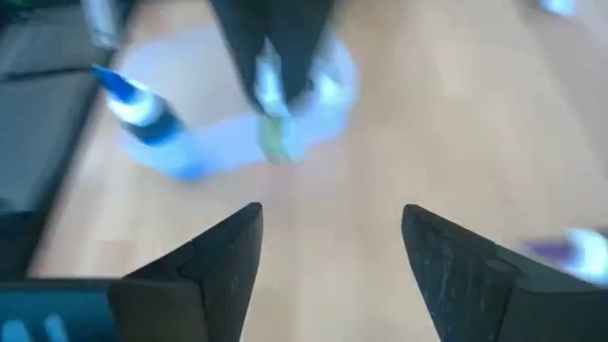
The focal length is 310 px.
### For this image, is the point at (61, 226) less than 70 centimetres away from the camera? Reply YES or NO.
YES

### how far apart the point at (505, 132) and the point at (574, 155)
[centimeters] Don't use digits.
five centimetres

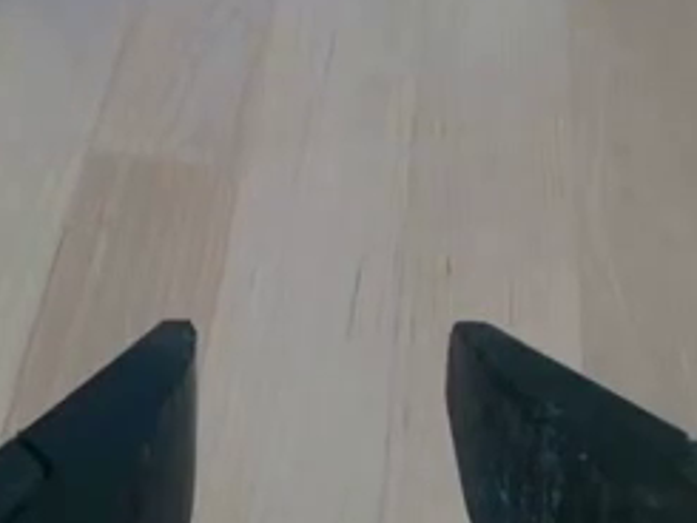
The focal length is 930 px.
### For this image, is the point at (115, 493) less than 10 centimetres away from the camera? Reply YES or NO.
YES

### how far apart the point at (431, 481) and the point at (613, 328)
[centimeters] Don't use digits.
six centimetres

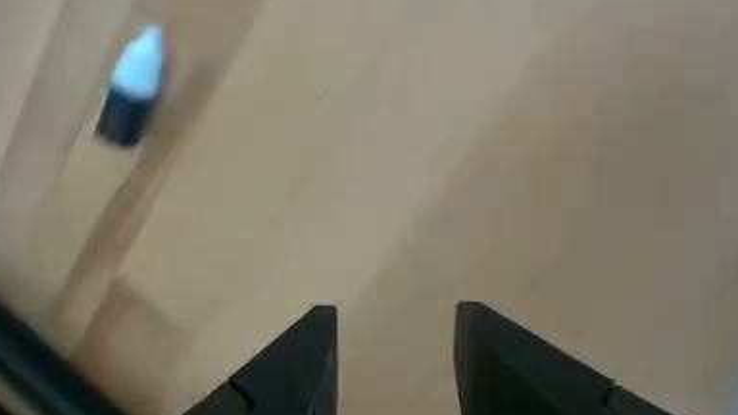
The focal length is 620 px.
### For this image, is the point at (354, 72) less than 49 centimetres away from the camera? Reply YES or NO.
YES

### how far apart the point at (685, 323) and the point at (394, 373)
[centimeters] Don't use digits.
ten centimetres

